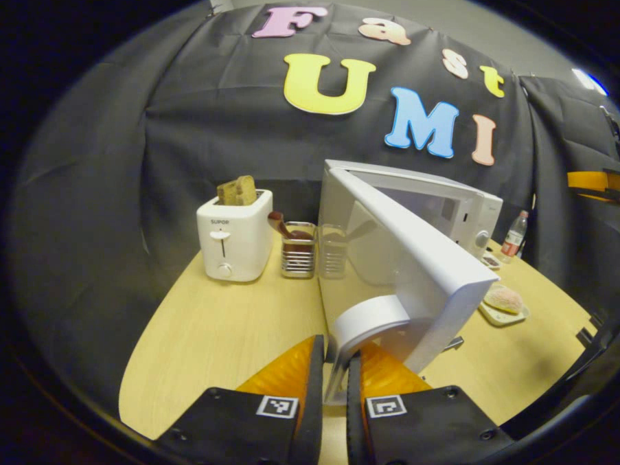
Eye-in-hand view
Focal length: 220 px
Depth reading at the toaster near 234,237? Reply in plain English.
0.403 meters from the camera.
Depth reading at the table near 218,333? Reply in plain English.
Roughly 0.311 meters from the viewpoint.
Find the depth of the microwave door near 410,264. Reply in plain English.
Roughly 0.102 meters from the viewpoint.
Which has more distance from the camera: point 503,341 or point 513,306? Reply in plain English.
The more distant is point 513,306.
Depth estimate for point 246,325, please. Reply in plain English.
It's about 0.339 meters away.
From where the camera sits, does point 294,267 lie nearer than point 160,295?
yes
